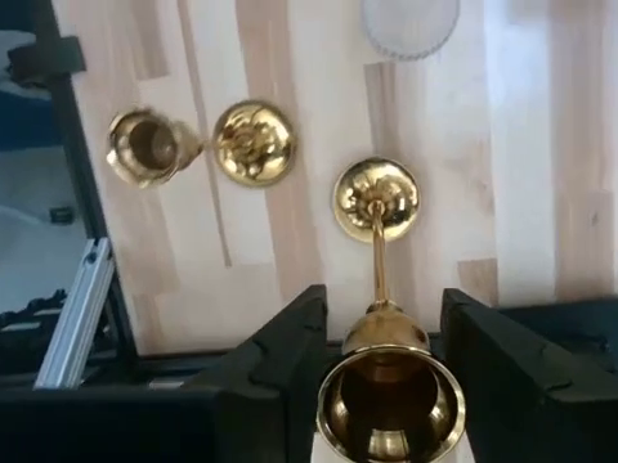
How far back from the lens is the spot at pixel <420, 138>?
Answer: 0.305 metres.
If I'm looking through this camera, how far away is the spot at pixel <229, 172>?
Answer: 0.328 metres.
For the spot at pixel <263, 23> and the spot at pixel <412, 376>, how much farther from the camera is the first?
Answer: 0.216 metres.
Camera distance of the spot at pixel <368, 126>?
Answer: 0.310 metres.
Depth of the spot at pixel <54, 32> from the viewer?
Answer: 0.339 metres.
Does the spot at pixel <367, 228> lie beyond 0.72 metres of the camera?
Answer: Nope.
